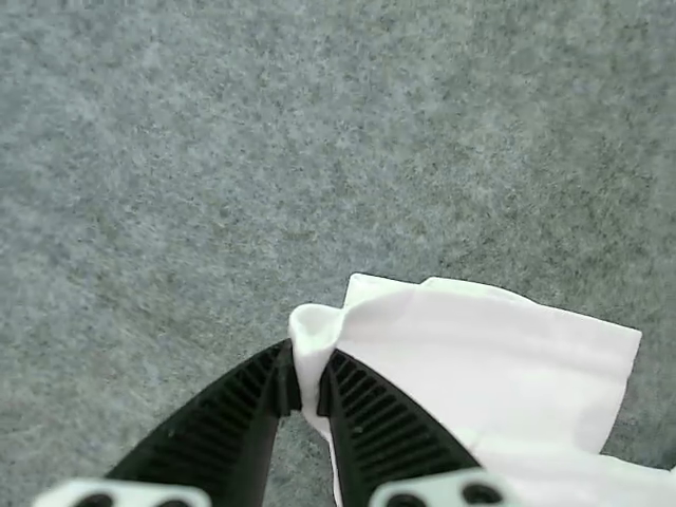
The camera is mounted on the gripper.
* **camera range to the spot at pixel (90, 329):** 180 millimetres
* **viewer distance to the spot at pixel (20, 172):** 169 millimetres
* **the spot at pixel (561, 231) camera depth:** 185 millimetres
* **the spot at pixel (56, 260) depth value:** 175 millimetres
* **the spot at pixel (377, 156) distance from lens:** 176 millimetres
